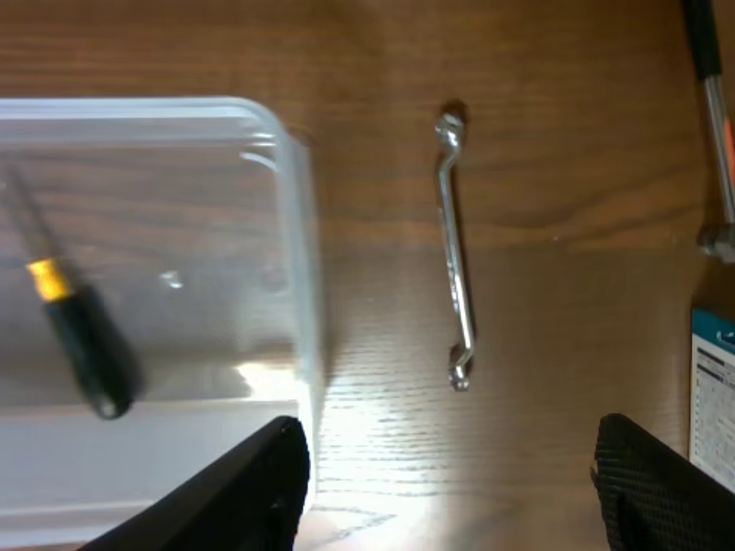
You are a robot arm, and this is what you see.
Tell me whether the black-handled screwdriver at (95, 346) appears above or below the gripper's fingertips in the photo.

In the photo, the black-handled screwdriver at (95, 346) is above the gripper's fingertips.

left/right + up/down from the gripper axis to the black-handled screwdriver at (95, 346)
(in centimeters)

The sideways and vertical offset from the gripper's axis to the black-handled screwdriver at (95, 346) is 20.5 centimeters left and 8.8 centimeters down.

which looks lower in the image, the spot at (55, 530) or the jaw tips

The spot at (55, 530) is lower in the image.

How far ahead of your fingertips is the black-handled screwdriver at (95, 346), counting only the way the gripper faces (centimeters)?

Along the tool axis, the black-handled screwdriver at (95, 346) sits beyond the tool tip by 17.2 centimeters.

